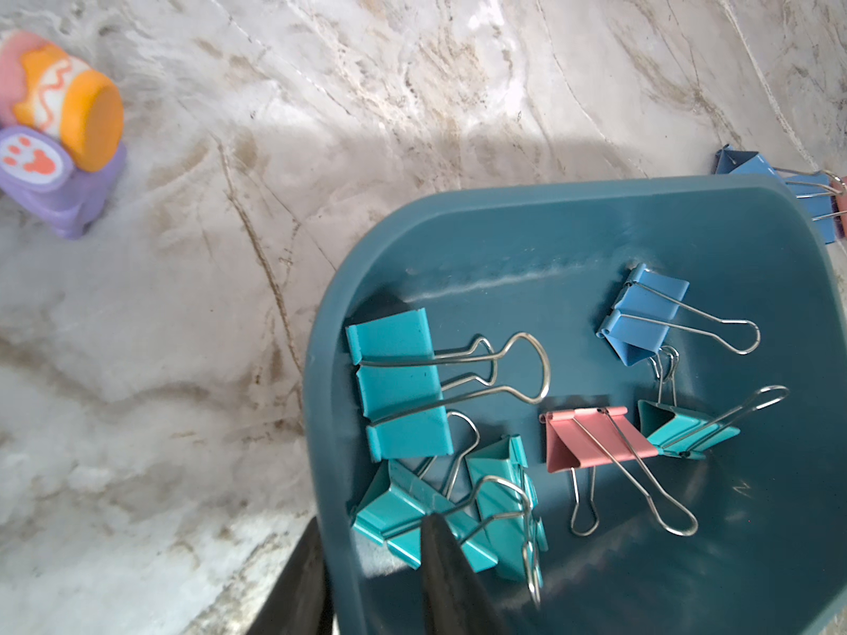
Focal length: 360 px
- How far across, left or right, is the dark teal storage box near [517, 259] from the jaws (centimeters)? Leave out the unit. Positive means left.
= -5.8
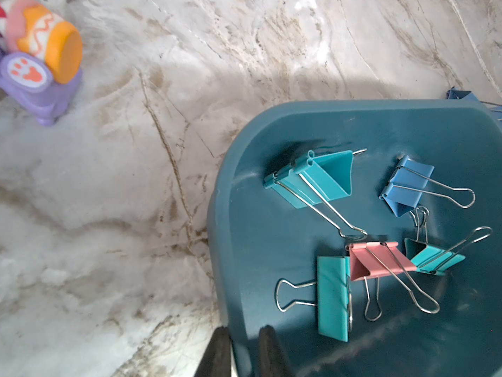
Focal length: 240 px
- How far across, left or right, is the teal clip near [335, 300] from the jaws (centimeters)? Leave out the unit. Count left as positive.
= -5.9
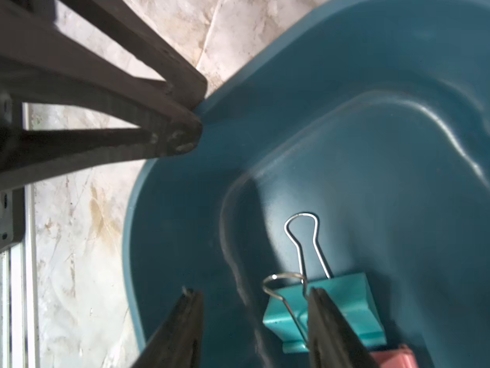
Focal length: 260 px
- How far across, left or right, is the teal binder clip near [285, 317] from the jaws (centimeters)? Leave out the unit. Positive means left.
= -1.3
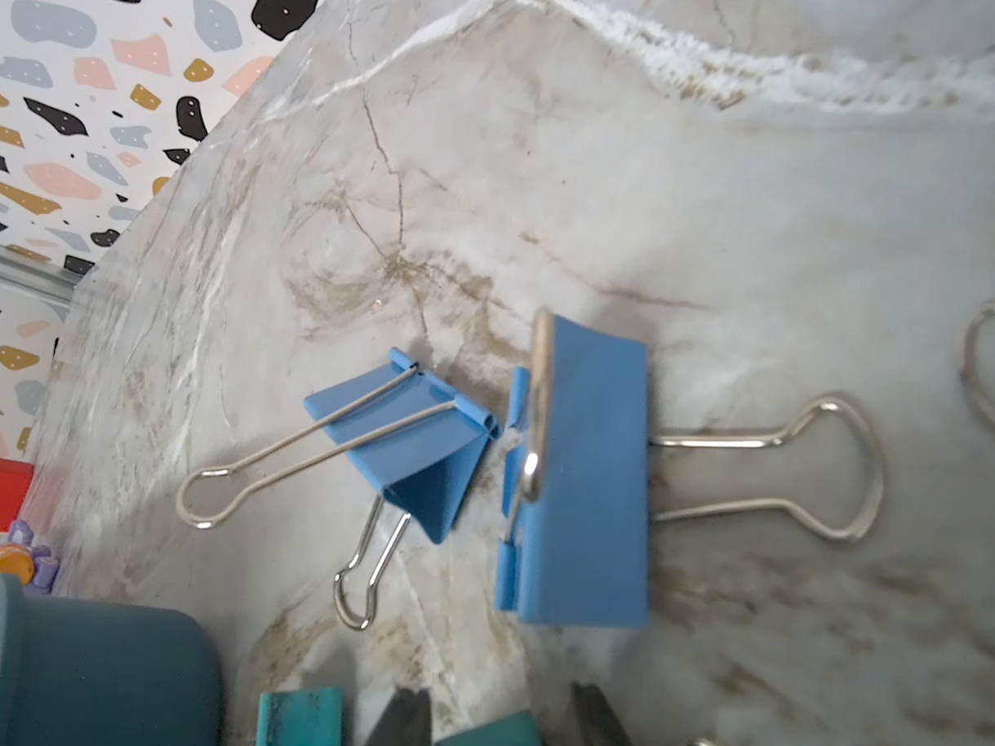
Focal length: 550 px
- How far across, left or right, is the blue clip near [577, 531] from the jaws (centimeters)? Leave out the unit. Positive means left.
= -1.3
